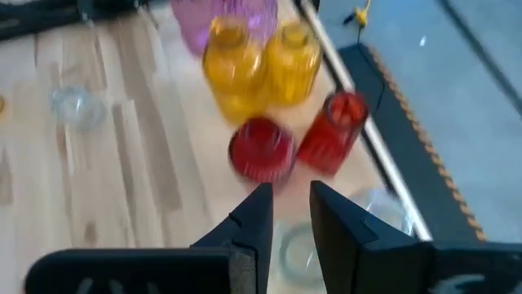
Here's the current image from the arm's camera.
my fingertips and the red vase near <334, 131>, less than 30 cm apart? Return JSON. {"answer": true}
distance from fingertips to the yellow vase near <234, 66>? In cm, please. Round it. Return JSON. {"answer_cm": 16}
